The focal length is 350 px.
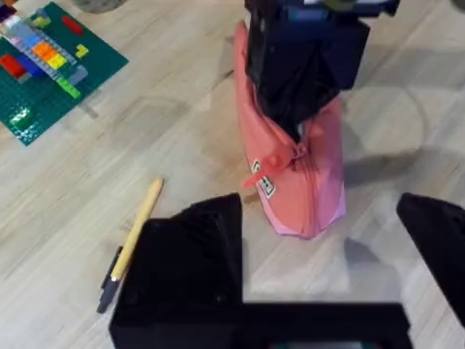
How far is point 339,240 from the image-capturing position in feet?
1.166

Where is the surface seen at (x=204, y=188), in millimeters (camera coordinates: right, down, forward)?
(-31, 15, 385)

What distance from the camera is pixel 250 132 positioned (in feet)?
1.117

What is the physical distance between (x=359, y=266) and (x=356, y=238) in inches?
1.10

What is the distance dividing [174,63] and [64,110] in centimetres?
14.6

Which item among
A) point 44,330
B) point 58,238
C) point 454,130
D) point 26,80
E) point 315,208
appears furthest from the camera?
point 26,80

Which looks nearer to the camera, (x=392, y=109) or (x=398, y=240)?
(x=398, y=240)

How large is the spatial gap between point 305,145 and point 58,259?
0.272 meters

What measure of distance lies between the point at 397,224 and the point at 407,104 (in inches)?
5.88

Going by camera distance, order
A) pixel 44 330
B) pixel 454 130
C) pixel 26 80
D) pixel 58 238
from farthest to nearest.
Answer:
pixel 26 80
pixel 454 130
pixel 58 238
pixel 44 330

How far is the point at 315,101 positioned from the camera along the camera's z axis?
309 millimetres

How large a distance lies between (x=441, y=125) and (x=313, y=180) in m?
0.214

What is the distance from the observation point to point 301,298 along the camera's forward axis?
1.103ft

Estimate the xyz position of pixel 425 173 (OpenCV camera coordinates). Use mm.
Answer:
(210, 0, 378)

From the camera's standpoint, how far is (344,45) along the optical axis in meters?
0.272

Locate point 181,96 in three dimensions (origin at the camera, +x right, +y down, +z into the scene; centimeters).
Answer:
(-6.2, -9.5, 43.3)

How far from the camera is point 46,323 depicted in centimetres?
34.0

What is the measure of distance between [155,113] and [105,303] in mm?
216

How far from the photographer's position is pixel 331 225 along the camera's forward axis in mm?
362

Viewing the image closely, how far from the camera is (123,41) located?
47.1 centimetres

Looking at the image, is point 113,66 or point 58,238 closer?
point 58,238

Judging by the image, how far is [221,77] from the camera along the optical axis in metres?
0.441

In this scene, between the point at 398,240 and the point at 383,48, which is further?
the point at 383,48
